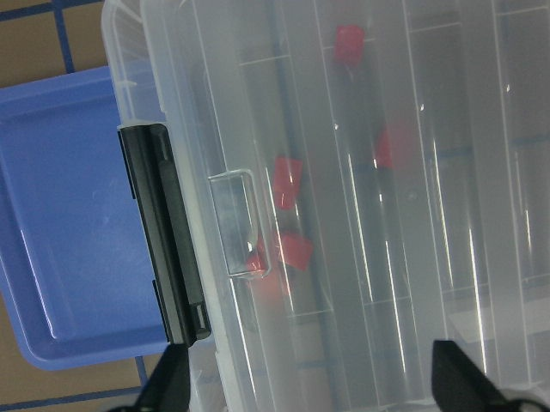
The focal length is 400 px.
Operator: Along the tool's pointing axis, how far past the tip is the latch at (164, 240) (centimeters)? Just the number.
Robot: 14.6
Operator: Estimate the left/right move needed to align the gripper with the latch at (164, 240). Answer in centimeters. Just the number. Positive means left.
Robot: 10.0
